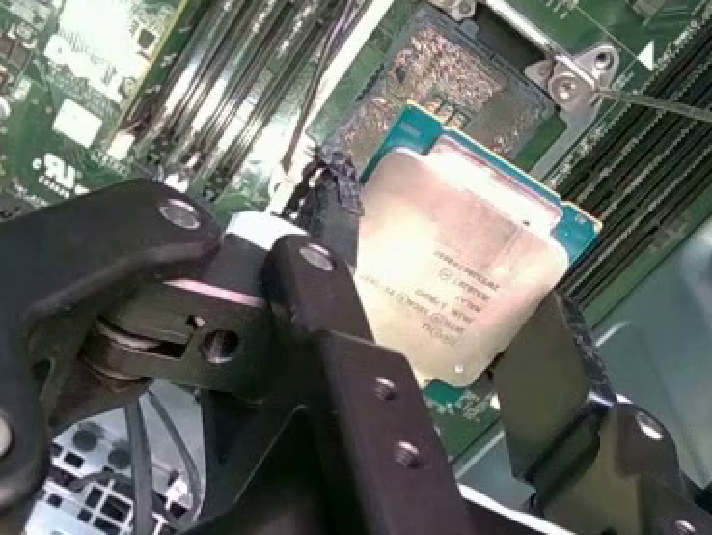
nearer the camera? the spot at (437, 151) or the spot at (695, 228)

It's the spot at (437, 151).

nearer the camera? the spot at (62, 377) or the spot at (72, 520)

It's the spot at (62, 377).

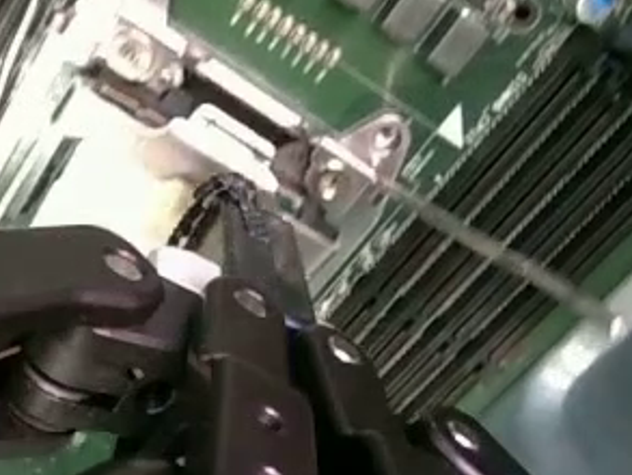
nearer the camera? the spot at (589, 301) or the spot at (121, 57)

It's the spot at (121, 57).

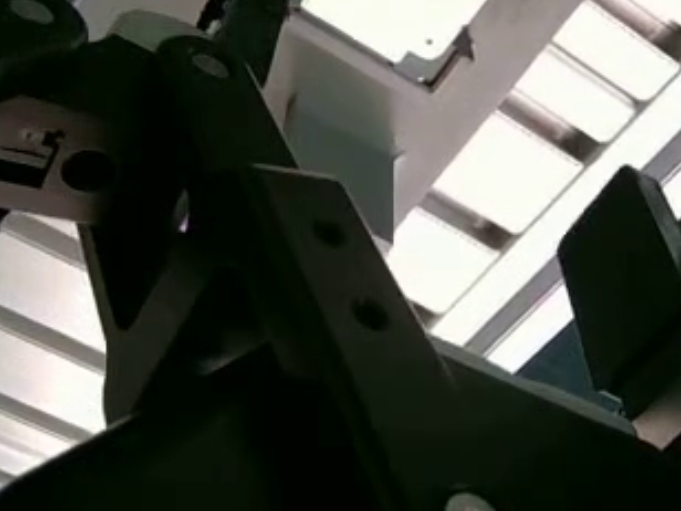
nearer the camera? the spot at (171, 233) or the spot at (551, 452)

It's the spot at (551, 452).

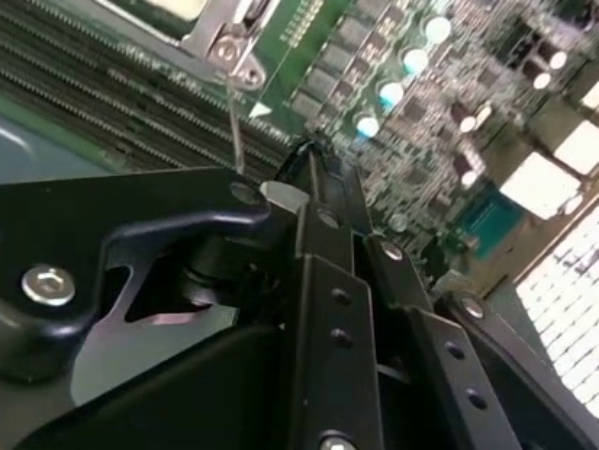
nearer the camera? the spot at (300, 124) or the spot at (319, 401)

It's the spot at (319, 401).

